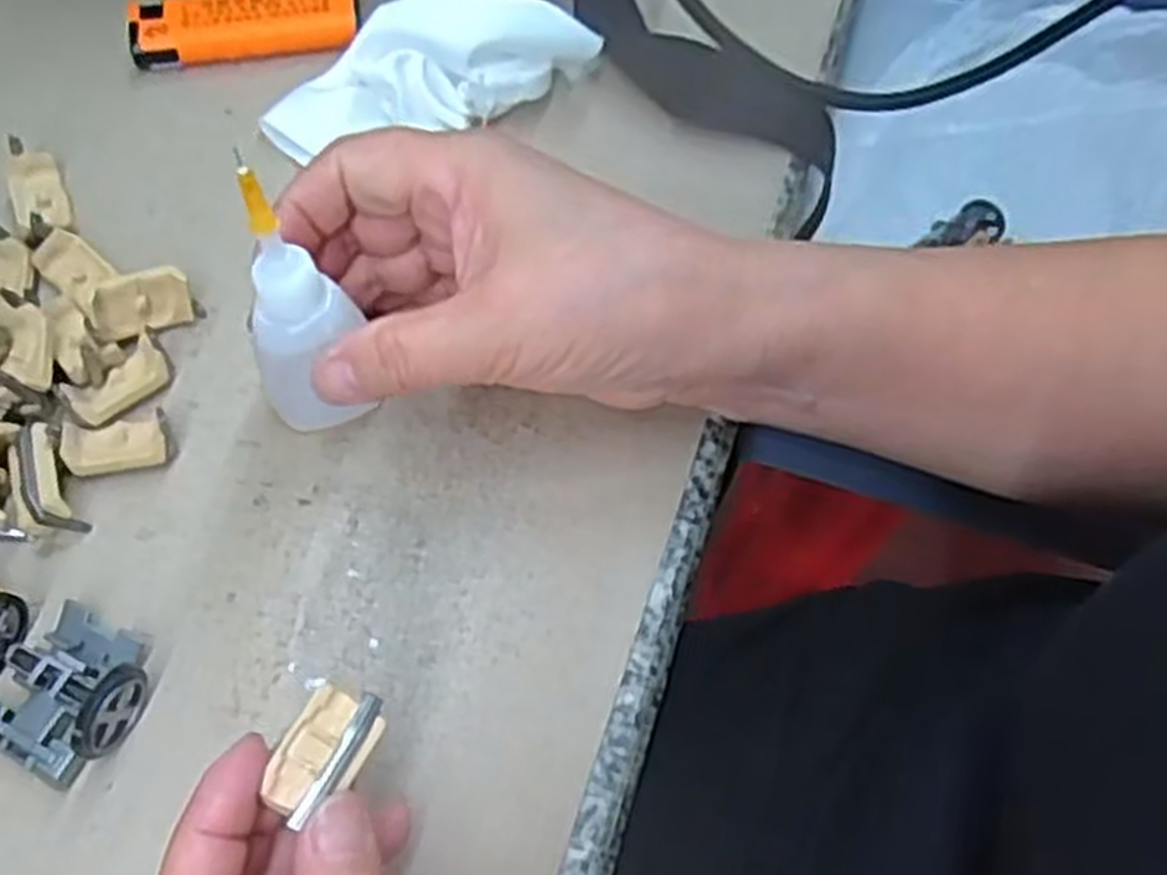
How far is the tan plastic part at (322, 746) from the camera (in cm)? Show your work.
Opposite edges: (369, 696), (284, 820)
True size: about 3.3 cm
Size in the image = sqrt((369 - 284)^2 + (820 - 696)^2) = 150 px
Focal length: about 1080 px
Distance from the camera = focal length * true size / size in the image = 1080 * 3.3 / 150 = 23.8 cm
